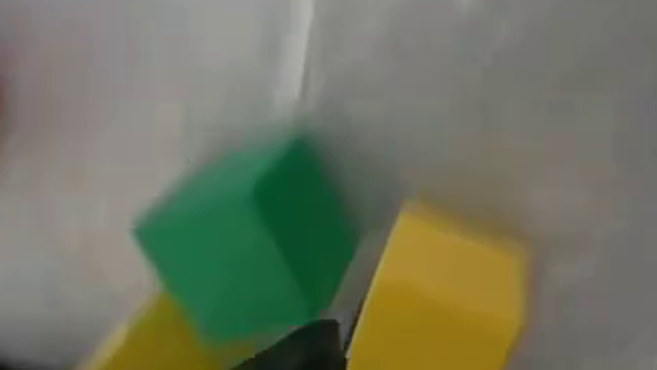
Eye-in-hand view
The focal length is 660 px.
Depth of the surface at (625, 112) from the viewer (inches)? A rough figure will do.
approx. 5 inches
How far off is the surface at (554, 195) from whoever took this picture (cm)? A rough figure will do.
approx. 13 centimetres
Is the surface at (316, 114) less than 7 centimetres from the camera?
no
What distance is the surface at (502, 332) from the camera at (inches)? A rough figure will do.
approx. 4 inches
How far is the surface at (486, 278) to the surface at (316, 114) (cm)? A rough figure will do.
approx. 5 centimetres
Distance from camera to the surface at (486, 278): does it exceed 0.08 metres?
yes
